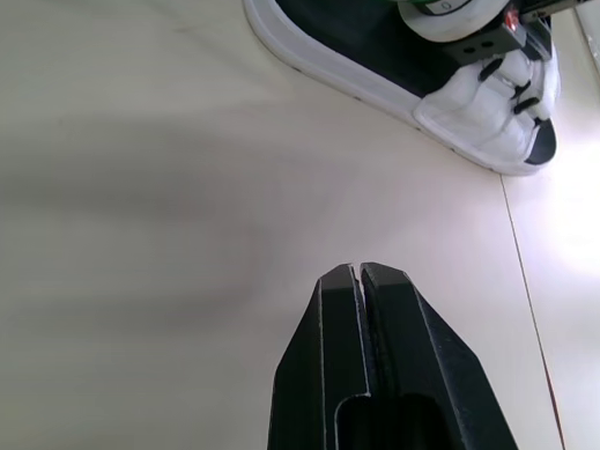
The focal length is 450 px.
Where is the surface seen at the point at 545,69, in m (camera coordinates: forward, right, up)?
(0.277, 0.152, 0.096)

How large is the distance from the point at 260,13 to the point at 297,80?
0.034 metres

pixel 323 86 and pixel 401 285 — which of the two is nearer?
pixel 401 285

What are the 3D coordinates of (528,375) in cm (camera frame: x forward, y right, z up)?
(26.4, 13.8, -9.1)

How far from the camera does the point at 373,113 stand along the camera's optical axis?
24.0 centimetres

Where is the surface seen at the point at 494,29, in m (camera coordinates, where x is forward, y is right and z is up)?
(0.218, 0.094, 0.095)

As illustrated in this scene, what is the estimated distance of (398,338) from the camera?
68 millimetres

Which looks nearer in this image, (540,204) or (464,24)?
(464,24)

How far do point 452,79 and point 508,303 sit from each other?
0.454 feet

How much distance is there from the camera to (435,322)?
0.235 ft

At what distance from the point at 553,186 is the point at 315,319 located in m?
0.340

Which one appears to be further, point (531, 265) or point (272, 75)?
point (531, 265)

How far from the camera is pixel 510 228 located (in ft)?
0.959

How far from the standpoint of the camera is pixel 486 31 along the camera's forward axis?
222 millimetres

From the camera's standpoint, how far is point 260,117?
0.202m

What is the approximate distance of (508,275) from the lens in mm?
280

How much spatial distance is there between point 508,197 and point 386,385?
273 millimetres

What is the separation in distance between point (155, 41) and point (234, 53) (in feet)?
0.116

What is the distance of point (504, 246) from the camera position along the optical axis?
284mm

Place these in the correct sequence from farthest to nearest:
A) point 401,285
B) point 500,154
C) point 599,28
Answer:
point 599,28
point 500,154
point 401,285

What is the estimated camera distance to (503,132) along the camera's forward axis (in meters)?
0.277

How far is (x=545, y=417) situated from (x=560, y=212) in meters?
0.160

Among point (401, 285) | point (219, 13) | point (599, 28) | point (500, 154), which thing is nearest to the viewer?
point (401, 285)
